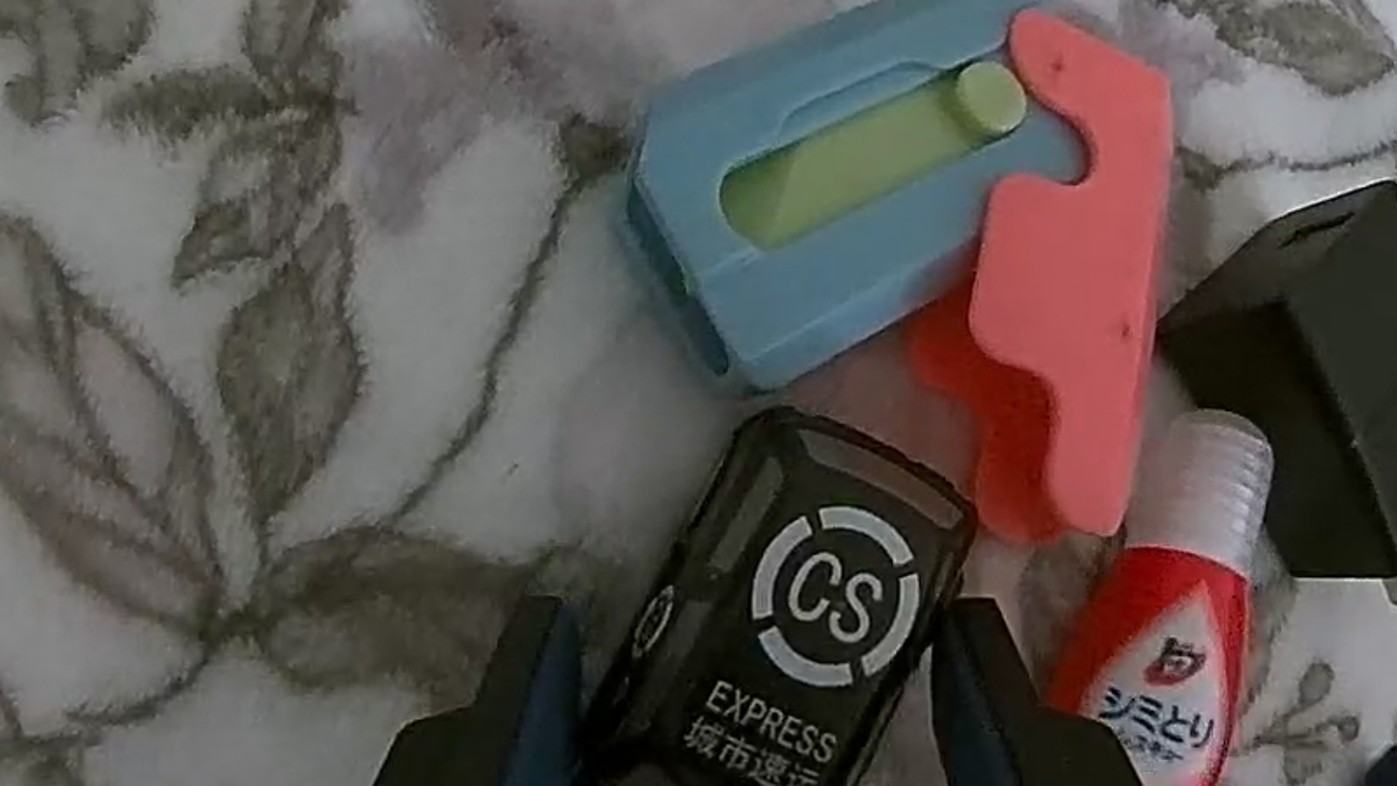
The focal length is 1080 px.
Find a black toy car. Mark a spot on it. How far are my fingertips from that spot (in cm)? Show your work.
Where the fingertips would meet: pixel (743, 634), depth ≈ 13.1 cm
Black toy car: pixel (751, 694), depth ≈ 10.9 cm
Ahead = object depth - fingertip depth = 10.9 - 13.1 = -2.2 cm
Right of the fingertips ≈ 0.1 cm
Down from the fingertips ≈ 0.1 cm
Distance = √(ahead² + right² + down²) = √((-2.2)² + 0.1² + 0.1²) = 2.2 cm
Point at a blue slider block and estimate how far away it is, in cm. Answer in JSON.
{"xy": [804, 186], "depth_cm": 12.6}
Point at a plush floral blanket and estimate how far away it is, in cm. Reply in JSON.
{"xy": [51, 28], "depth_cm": 11.4}
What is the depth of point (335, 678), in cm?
11.2
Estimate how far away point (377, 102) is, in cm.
12.7
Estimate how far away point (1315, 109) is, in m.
0.175
